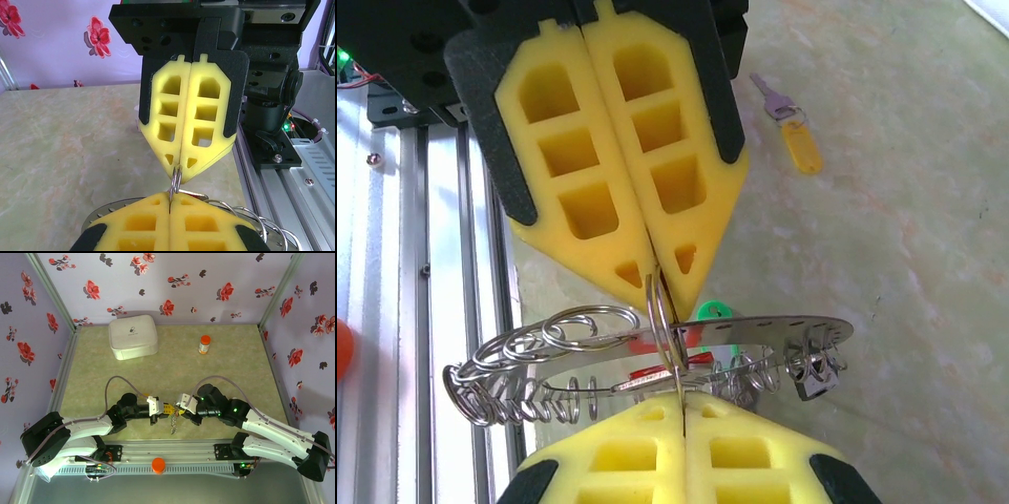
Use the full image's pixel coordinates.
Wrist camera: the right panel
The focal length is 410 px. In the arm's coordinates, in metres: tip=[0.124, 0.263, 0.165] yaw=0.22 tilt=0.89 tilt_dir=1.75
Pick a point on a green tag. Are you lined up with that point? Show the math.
Green tag: at (713, 310)
Where the gripper would land, going straight down: (671, 437)
Gap right in the image: about 0.027 m
Gap up in the image: about 0.070 m
Image right, in the arm's axes = (cos(yaw), sin(yaw)) = (cos(0.22), sin(0.22)) = (0.976, 0.218)
Image up, in the arm's axes = (-sin(yaw), cos(yaw)) = (-0.218, 0.976)
Move = gap right * image right + gap up * image up = 0.027 * (0.976, 0.218) + 0.070 * (-0.218, 0.976) = (0.011, 0.074) m
Goal = tip + move = (0.124, 0.263) + (0.011, 0.074) = (0.135, 0.337) m
Length of the move = sqrt(0.011^2 + 0.074^2) = 0.075 m
Lined up (within 0.02 m)? 0.075 >= 0.02, so no
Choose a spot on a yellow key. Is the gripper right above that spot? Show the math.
Yellow key: at (799, 141)
Where the gripper would land, going straight down: (671, 437)
Gap right in the image: about 0.102 m
Gap up in the image: about 0.206 m
Image right, in the arm's axes = (cos(yaw), sin(yaw)) = (cos(0.22), sin(0.22)) = (0.976, 0.218)
Image up, in the arm's axes = (-sin(yaw), cos(yaw)) = (-0.218, 0.976)
Move = gap right * image right + gap up * image up = 0.102 * (0.976, 0.218) + 0.206 * (-0.218, 0.976) = (0.055, 0.223) m
Goal = tip + move = (0.124, 0.263) + (0.055, 0.223) = (0.179, 0.486) m
Length of the move = sqrt(0.055^2 + 0.223^2) = 0.230 m
Lined up (within 0.02 m)? 0.230 >= 0.02, so no
